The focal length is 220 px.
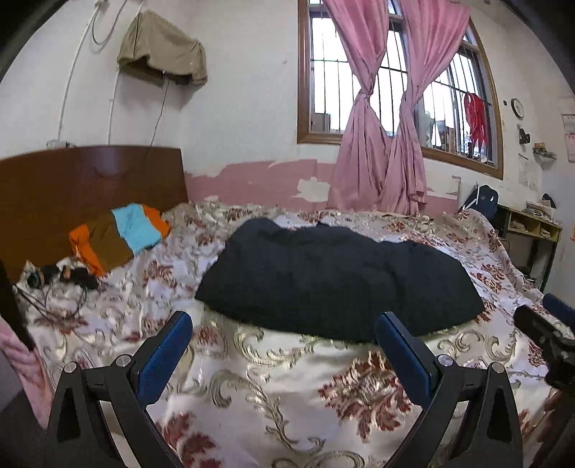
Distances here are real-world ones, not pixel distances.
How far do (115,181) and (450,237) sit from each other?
70.97 inches

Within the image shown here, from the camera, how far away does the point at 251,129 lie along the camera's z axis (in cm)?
139.4

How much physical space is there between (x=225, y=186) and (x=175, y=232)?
0.68 meters

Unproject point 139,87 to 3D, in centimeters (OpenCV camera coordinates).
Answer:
(-89.7, -102.4, 91.0)

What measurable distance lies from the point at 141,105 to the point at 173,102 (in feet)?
1.20

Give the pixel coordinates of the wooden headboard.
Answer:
[90,184]

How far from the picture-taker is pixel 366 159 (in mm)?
1267

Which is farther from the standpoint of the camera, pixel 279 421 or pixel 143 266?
pixel 143 266

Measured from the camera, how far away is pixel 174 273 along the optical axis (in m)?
0.62

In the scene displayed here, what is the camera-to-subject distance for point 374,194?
1.34 meters

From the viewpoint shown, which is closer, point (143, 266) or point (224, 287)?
point (224, 287)

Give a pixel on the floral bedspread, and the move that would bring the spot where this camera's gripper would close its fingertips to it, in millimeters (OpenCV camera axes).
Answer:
(273, 388), offset (-11, 144, 119)

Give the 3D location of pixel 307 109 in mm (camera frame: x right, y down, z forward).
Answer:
(167, -943, 1292)

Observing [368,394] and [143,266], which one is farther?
[143,266]

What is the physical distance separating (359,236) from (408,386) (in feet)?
1.29

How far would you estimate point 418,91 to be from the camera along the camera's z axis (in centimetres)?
104.4

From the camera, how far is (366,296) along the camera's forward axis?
1.036ft

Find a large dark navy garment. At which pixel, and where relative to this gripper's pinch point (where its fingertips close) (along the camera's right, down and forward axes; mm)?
(334, 280), offset (77, 11, 195)

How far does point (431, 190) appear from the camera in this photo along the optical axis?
4.212 feet

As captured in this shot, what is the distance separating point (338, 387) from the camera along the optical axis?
0.813 feet

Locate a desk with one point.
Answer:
[528,230]
